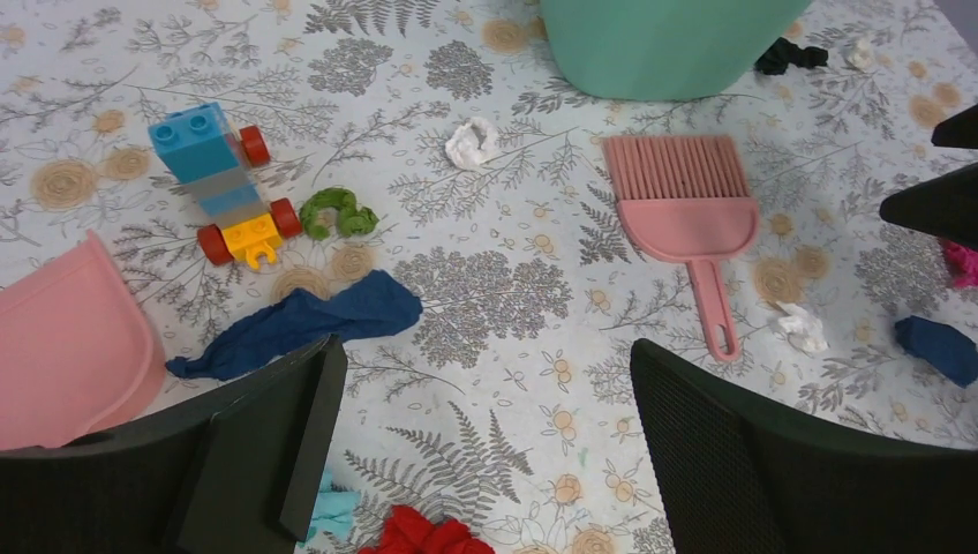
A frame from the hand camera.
Lining my fingers up with the yellow brick takes a sideways move of 15.2 centimeters to the left.
The separation between the fingertips and the pink brush located at x=687, y=207 measures 31.0 centimeters.
The along-axis distance from the fingertips to the yellow brick works out to 14.4 centimeters.
